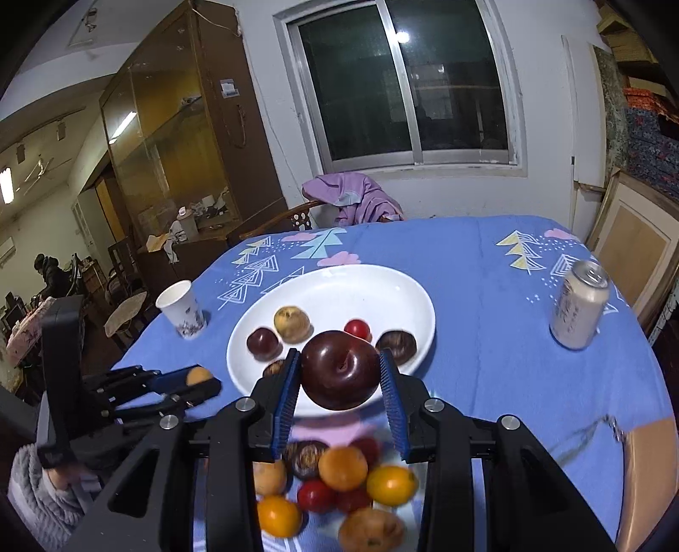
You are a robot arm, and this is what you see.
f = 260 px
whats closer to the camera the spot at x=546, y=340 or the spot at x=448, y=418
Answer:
the spot at x=448, y=418
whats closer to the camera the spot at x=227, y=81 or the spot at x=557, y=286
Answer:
the spot at x=557, y=286
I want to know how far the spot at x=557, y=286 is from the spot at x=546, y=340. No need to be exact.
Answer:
approx. 119 millimetres
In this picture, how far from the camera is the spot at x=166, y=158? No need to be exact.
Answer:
approx. 1169 millimetres
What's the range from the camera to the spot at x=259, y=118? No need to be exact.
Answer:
approx. 1199 millimetres
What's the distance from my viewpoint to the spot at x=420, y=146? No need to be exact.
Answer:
approx. 1197 millimetres
